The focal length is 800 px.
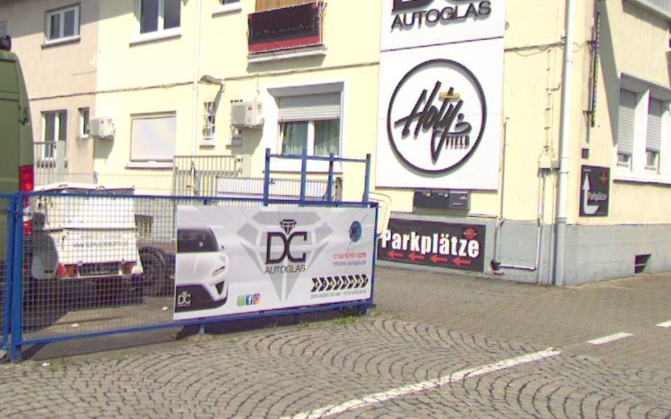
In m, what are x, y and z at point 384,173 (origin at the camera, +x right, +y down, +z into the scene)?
(0.89, -0.66, 15.83)

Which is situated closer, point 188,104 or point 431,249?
point 431,249

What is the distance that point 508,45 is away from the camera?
14350mm

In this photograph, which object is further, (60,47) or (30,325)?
(60,47)

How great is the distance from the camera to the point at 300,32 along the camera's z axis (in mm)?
16841

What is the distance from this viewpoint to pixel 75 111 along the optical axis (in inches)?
874

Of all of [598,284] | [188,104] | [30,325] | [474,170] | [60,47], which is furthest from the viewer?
[60,47]

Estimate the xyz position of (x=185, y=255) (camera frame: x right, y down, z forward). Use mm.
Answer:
(-1351, 399, 7102)

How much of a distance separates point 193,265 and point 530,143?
8.41m

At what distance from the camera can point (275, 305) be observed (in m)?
8.12

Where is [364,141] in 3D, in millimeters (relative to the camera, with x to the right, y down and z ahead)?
(515, -1300, 16164)

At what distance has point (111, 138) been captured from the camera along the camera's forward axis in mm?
21081

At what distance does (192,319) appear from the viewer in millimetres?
7203

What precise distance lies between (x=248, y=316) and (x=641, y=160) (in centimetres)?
1046

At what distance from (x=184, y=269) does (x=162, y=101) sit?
1341cm

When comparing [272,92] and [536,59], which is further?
[272,92]

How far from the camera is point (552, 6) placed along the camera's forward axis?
1389 cm

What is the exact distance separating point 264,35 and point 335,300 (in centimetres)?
978

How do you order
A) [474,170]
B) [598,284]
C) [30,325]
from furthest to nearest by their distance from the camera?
[474,170]
[598,284]
[30,325]

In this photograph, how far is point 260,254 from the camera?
25.9 ft

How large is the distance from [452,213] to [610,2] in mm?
4177

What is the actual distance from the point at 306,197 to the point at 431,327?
189cm

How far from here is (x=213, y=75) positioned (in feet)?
61.2
